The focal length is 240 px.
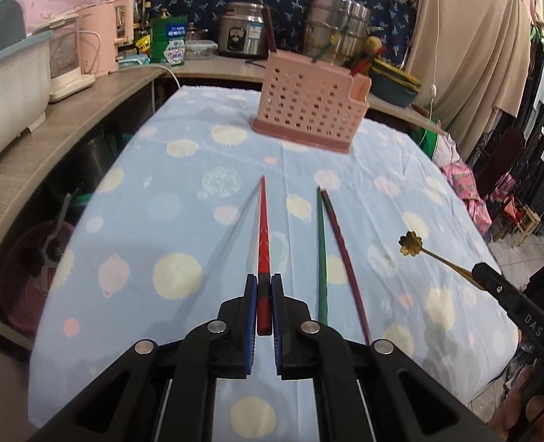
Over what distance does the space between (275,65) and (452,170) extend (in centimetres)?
99.8

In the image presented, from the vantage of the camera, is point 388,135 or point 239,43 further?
point 239,43

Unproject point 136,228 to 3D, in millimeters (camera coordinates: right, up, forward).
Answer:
(-141, -8, 220)

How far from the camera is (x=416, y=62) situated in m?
0.888

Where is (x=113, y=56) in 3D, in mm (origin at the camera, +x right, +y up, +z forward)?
(-465, 488, 457)

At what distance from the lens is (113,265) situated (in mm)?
187

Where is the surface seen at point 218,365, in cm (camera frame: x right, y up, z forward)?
(-1.6, -4.4, 6.2)

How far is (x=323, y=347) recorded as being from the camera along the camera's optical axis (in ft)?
0.215

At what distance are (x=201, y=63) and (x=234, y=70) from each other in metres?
0.156

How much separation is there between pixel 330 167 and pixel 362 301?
0.219m

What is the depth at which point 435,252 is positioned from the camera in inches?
11.29

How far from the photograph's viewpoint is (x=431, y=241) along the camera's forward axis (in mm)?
302

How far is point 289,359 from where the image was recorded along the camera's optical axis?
6.5cm

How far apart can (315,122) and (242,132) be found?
0.413 ft

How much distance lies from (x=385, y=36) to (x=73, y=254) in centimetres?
145.1

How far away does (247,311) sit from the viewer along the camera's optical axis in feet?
0.289

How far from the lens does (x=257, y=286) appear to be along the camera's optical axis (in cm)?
11.2

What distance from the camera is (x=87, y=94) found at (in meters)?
0.357

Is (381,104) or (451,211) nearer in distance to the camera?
(451,211)

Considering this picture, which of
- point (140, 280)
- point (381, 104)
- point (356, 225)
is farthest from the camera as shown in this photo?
point (381, 104)

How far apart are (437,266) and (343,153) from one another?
0.824 ft

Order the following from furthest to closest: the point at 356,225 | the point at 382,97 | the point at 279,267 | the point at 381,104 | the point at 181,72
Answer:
the point at 382,97, the point at 381,104, the point at 181,72, the point at 356,225, the point at 279,267
